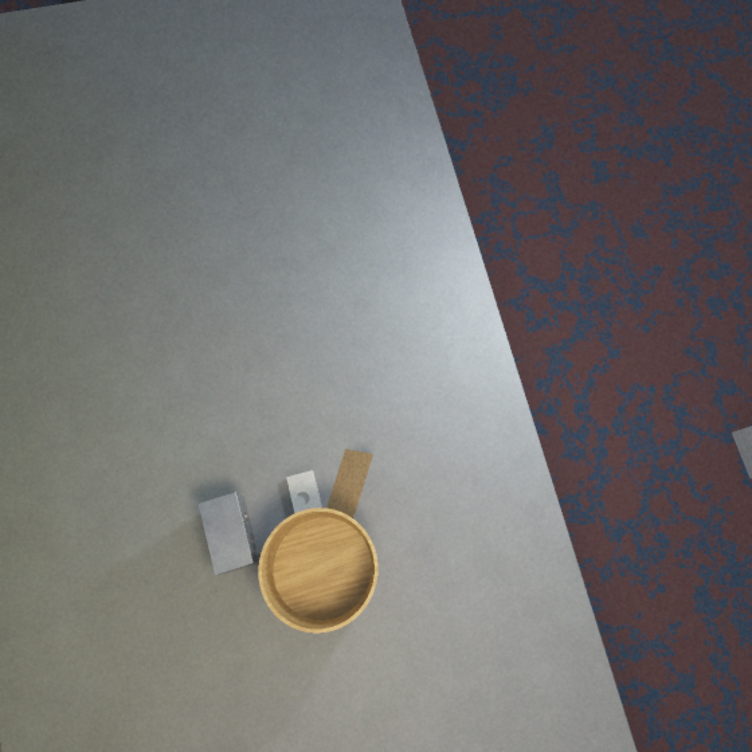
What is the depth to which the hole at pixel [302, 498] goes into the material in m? 0.005 m
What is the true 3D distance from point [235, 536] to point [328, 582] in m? 0.169 m
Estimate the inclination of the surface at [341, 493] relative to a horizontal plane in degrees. 35°
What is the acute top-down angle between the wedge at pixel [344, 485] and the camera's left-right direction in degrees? 73°
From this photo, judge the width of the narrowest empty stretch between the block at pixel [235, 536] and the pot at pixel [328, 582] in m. 0.015 m
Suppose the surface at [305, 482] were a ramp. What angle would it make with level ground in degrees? 0°
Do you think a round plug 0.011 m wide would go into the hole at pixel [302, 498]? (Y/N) Y
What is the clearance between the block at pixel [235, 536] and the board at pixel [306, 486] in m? 0.073 m
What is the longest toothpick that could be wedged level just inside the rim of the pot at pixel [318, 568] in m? 0.161 m
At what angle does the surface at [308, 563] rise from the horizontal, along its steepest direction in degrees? 0°
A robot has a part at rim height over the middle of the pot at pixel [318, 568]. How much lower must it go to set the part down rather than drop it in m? 0.109 m
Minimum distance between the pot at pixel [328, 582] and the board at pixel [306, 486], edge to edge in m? 0.008 m
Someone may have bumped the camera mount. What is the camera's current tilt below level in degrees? 73°
